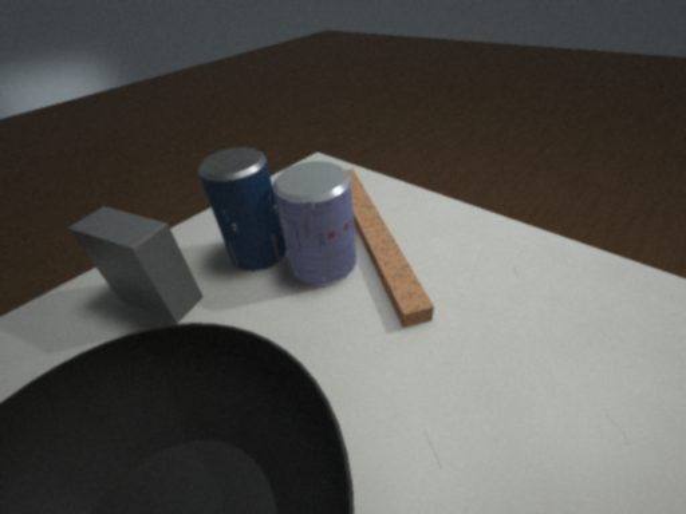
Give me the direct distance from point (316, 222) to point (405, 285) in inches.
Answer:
4.1
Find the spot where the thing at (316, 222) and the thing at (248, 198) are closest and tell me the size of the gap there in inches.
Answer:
0.5
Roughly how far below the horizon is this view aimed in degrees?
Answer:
41
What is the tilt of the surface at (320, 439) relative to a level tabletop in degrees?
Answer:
63
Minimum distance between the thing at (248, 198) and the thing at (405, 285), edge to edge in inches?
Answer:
3.5
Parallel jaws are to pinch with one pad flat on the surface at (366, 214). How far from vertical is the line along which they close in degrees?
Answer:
0
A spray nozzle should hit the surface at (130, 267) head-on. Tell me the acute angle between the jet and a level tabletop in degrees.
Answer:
0
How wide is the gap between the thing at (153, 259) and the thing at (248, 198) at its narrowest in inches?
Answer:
1.9
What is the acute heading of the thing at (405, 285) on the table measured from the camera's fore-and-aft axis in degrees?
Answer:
10
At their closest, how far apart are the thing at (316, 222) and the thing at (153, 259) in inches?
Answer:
3.8
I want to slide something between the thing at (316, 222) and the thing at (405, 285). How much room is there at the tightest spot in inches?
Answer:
0.6
